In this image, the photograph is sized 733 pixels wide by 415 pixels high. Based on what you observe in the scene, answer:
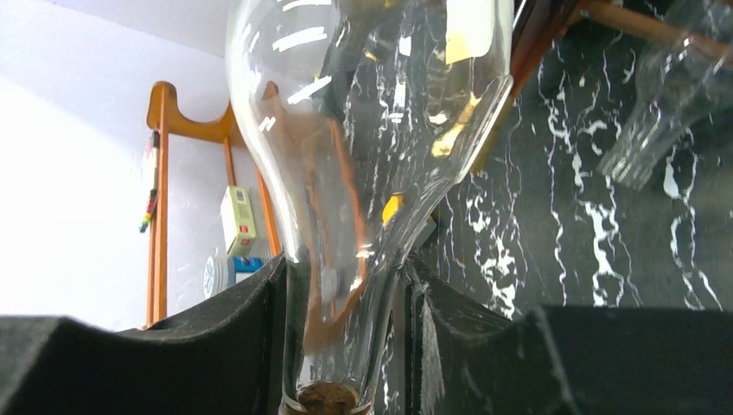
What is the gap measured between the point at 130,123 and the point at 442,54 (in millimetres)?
845

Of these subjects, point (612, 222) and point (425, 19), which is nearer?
point (425, 19)

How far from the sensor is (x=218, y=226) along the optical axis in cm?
84.2

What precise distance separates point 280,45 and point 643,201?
0.318 meters

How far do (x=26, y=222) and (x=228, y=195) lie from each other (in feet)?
1.245

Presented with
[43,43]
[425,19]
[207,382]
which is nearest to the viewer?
[207,382]

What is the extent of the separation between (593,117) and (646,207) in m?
0.094

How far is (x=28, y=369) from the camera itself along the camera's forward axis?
1.19 inches

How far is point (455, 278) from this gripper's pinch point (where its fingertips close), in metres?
0.325

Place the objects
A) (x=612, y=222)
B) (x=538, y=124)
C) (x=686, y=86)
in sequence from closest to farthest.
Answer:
(x=686, y=86) < (x=612, y=222) < (x=538, y=124)

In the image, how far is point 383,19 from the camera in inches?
3.57

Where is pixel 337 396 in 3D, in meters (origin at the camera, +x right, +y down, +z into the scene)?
(-0.009, 0.056, 0.113)

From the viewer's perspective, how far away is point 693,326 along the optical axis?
33mm

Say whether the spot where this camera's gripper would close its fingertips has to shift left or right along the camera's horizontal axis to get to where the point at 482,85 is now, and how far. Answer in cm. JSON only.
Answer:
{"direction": "right", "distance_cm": 3.9}

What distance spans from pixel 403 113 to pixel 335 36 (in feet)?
0.082

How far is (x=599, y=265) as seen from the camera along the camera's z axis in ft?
1.048

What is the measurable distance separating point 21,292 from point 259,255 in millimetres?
457

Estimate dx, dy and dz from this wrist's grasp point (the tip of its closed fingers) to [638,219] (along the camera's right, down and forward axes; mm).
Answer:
(227, -11, 150)

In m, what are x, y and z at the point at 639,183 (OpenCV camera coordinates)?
(0.180, -0.018, 0.245)

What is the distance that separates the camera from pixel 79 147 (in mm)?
709

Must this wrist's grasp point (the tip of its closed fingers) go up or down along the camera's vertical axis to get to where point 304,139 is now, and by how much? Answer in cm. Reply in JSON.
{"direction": "up", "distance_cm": 3.6}

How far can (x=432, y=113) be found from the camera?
3.91 inches

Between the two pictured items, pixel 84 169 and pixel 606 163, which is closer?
pixel 606 163

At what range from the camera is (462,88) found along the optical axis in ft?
0.327

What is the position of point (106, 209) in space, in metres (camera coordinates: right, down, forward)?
(-0.510, -0.003, 0.727)

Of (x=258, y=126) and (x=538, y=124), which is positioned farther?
(x=538, y=124)

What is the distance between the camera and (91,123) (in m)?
0.723
